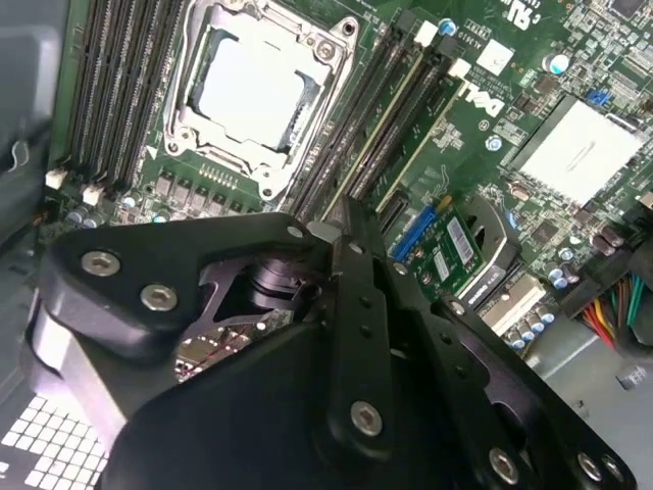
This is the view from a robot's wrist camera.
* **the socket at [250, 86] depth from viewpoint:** 19.3 centimeters
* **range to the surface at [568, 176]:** 20.4 centimeters
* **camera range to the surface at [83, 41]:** 19.1 centimeters
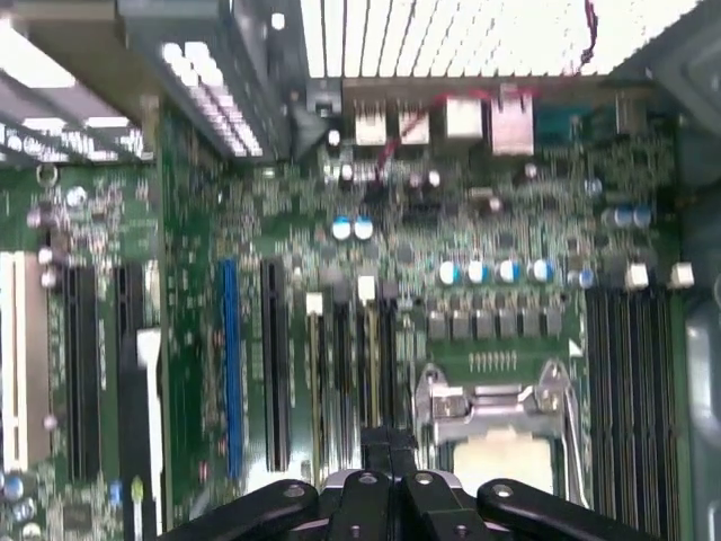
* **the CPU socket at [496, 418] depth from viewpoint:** 19.3 centimeters
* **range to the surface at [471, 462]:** 19.1 centimeters
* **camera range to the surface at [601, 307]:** 19.8 centimeters
